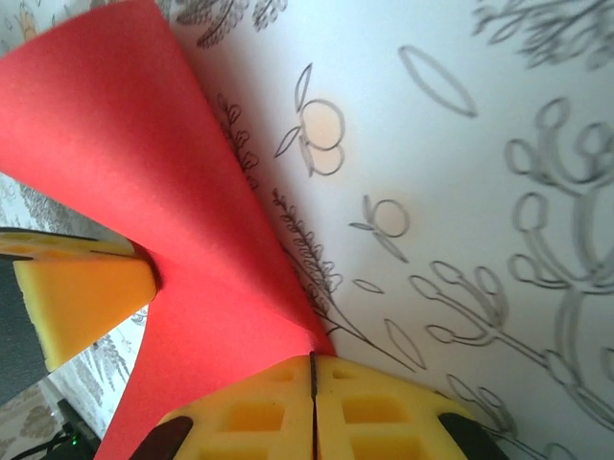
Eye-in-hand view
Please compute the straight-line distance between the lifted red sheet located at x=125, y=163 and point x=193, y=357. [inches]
~3.3 in
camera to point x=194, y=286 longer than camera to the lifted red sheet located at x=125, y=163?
yep
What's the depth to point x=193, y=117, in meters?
~0.074 m
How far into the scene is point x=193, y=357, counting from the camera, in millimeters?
~131 mm
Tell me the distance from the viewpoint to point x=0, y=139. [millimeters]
~69 mm
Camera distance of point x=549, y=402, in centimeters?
~5.8 cm
